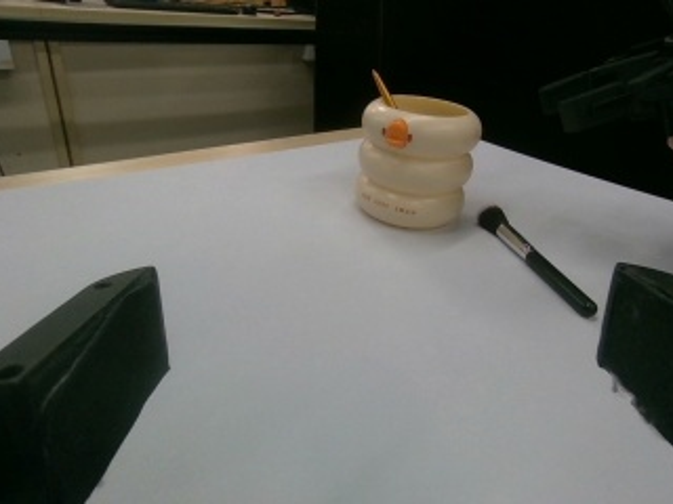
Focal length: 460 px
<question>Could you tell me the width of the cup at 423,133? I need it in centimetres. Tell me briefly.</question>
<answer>A grasp on the cup at 423,133 requires a jaw opening of about 9.9 cm.</answer>
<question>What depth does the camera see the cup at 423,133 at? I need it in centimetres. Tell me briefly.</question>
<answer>From the viewpoint of this photo, the cup at 423,133 is 35.6 cm away.</answer>
